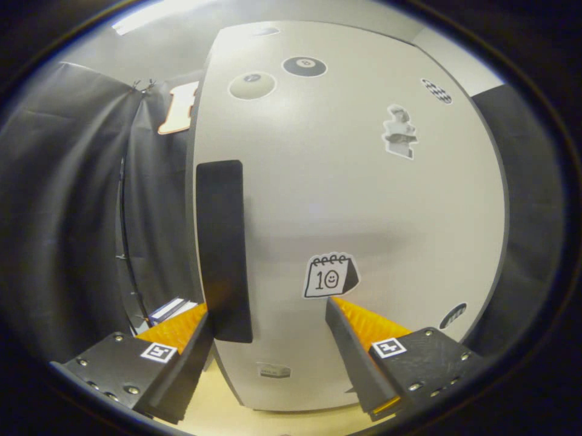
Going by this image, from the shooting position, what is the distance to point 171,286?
62.0 cm

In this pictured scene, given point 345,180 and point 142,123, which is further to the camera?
point 142,123

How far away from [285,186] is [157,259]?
719 mm

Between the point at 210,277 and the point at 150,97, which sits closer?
the point at 210,277

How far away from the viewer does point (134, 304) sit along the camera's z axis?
570mm

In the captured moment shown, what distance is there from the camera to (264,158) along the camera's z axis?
132 mm

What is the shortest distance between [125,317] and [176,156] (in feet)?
2.660

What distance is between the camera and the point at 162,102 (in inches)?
23.06

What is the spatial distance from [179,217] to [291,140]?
631mm

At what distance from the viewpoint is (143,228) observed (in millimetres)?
600

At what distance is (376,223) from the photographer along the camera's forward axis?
13.4 cm

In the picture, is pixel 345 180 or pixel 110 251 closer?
pixel 345 180

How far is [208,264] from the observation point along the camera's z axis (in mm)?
106

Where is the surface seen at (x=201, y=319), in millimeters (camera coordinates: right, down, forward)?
(-54, 71, 98)

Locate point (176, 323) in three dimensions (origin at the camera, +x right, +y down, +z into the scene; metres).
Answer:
(-0.067, 0.072, 0.088)

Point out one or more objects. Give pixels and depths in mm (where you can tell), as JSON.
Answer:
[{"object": "calendar sticker", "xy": [330, 276], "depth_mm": 134}, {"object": "pale tabletop", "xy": [222, 406]}, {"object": "white cabinet door", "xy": [349, 200]}, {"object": "tall black handle", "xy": [220, 243]}]

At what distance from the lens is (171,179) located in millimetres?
614

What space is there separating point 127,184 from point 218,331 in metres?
0.796
